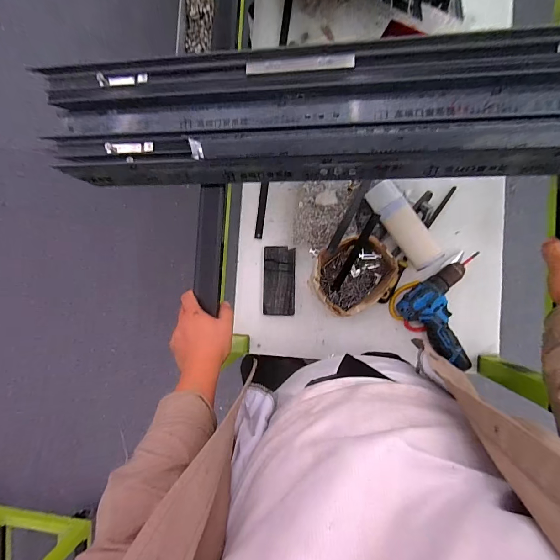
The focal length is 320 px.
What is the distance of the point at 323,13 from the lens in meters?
0.754

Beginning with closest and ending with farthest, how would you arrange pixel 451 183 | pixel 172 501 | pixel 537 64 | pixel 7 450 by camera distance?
pixel 172 501 < pixel 537 64 < pixel 451 183 < pixel 7 450

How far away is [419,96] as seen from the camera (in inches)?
18.43

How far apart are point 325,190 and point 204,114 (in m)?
0.307

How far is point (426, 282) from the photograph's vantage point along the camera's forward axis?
68.0 centimetres

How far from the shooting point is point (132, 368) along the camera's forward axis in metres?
1.653

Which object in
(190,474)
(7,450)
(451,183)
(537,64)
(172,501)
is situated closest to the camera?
(172,501)

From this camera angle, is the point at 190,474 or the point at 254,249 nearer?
the point at 190,474

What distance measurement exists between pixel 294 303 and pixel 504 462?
547mm

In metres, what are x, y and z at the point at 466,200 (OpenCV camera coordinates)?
(0.406, -0.173, 0.688)

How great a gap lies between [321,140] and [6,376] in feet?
6.088

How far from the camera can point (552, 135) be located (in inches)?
15.64

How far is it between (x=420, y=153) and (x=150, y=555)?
505 mm

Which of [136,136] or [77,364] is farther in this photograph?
[77,364]

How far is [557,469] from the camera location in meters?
0.204

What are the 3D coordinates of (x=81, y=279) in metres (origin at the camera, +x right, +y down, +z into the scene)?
(-1.067, -0.001, 1.695)

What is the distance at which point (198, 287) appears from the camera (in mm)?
538

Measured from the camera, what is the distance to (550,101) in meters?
0.438

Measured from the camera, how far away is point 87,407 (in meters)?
1.573

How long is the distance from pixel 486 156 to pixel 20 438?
2.050m

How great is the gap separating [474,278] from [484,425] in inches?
19.85

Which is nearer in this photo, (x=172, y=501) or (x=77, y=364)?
(x=172, y=501)

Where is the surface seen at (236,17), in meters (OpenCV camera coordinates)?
(-0.075, -0.450, 0.541)
